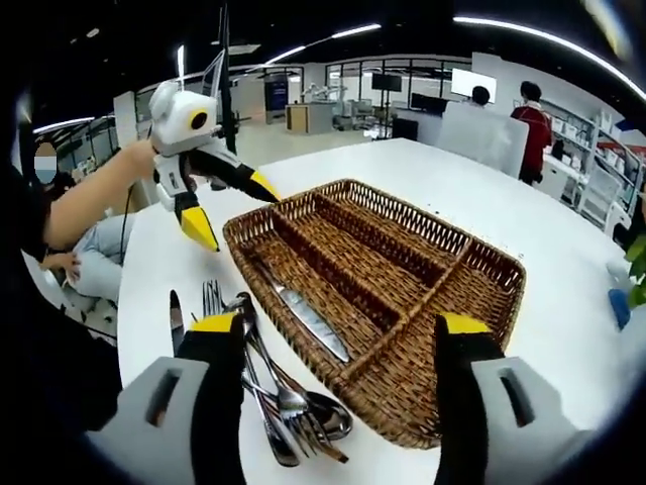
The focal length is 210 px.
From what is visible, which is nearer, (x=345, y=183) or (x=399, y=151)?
(x=345, y=183)

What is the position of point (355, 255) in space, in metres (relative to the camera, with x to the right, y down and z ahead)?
(0.030, 0.040, 0.295)

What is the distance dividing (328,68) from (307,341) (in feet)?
22.58

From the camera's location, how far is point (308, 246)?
0.865 ft

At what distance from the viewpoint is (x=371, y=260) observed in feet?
0.94

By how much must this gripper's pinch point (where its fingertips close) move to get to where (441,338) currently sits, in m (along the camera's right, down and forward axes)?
(0.042, 0.001, -0.041)

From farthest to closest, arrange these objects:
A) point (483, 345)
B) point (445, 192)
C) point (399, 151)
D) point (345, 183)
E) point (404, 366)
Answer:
point (399, 151) > point (445, 192) > point (345, 183) > point (404, 366) > point (483, 345)

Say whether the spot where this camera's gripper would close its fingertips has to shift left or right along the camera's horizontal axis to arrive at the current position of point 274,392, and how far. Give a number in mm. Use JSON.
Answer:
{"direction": "left", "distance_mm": 66}

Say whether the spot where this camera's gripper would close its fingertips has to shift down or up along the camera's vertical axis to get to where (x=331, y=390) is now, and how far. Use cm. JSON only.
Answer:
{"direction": "down", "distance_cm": 8.4}

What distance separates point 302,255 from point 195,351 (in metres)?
0.22

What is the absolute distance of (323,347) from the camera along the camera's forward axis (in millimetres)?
185

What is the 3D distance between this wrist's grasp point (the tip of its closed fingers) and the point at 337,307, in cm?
10.3

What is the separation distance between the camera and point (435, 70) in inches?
140.36

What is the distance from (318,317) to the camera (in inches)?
8.26

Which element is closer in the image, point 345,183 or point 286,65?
point 345,183

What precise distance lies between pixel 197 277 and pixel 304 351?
0.699ft

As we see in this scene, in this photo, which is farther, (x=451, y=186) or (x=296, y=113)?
(x=296, y=113)

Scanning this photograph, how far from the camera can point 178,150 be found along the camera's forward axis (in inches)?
7.28

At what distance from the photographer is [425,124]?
3.25m

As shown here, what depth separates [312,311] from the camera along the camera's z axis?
0.22 metres

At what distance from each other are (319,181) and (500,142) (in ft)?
2.72

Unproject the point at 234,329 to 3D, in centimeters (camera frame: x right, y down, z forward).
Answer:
(-5.0, 5.2, 8.9)

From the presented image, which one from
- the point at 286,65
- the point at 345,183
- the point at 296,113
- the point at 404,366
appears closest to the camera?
the point at 404,366

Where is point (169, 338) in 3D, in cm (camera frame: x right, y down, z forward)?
(-19.7, 13.5, 17.0)

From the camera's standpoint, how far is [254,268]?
10.71 inches

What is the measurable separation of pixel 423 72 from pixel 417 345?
18.292 feet

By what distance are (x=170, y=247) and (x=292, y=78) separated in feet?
21.01
